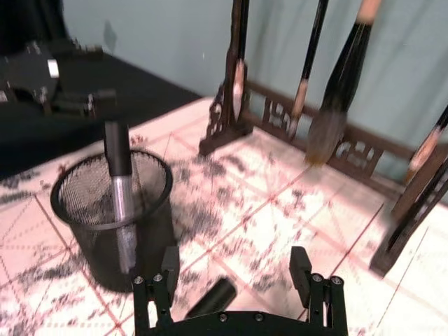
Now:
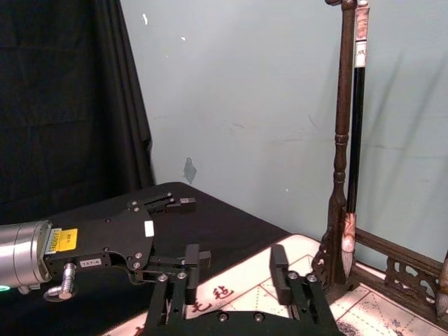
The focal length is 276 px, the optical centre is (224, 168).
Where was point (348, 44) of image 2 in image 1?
out of view
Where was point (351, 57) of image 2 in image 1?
out of view
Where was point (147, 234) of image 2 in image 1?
[51, 73]
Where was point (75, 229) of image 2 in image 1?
out of view
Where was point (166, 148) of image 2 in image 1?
[79, 9]
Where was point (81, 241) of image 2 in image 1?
out of view
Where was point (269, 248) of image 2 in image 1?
[183, 108]
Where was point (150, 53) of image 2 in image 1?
out of view
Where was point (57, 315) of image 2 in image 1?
out of view
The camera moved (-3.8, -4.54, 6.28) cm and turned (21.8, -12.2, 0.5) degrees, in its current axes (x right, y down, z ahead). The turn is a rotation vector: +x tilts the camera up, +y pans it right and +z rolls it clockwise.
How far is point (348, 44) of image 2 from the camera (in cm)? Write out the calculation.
Match in image 1: out of view, so can't triangulate
Depth ≈ 25.5 cm
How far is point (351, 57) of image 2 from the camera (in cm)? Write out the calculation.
Match in image 1: out of view, so can't triangulate
Depth ≈ 26.0 cm
